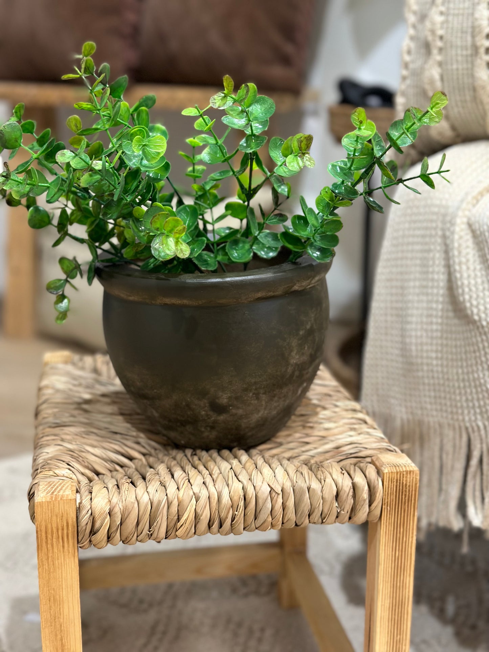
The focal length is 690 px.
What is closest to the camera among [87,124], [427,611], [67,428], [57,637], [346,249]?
[57,637]

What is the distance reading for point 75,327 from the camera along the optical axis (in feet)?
5.44

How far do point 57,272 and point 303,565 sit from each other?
112cm

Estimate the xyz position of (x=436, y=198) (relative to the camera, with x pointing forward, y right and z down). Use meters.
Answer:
(0.73, 0.20, -0.13)

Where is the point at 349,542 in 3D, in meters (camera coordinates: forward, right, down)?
(0.99, 0.15, 0.31)

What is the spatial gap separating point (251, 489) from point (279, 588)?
419 millimetres

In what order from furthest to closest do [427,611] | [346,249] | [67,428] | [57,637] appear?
[346,249] > [427,611] > [67,428] > [57,637]

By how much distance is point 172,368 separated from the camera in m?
0.53

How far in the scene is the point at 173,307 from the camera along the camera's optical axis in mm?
516

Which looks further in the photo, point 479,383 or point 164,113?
point 164,113

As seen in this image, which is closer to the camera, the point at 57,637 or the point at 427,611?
the point at 57,637

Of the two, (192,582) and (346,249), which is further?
(346,249)

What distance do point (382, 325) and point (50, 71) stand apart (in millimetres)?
1171

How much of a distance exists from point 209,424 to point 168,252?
0.16 meters

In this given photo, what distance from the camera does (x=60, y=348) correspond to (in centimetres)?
175

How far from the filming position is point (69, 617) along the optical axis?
0.49 m

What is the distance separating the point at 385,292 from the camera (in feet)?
2.59

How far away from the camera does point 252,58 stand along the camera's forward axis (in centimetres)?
152

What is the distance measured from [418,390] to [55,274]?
3.94ft

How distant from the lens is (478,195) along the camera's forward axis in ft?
2.28

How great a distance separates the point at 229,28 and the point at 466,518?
3.90 ft

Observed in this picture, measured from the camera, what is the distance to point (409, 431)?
2.50ft

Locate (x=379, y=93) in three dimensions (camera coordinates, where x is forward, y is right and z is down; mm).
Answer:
(1366, 268, -460)
